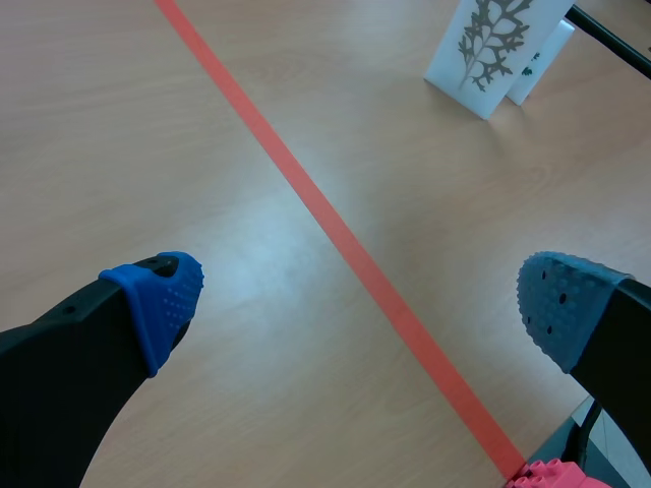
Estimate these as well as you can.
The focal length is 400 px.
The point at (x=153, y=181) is 0 mm above the work surface.
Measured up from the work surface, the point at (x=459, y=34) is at 57 mm.
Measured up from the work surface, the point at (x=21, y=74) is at 0 mm.
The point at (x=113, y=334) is 176 mm above the work surface.
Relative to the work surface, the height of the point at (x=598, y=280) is 201 mm.
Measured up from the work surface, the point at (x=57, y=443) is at 178 mm.
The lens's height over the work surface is 260 mm.
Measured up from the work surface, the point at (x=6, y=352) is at 194 mm.
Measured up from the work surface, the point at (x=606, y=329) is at 197 mm.
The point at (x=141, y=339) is 169 mm above the work surface.
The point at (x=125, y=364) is 169 mm above the work surface.
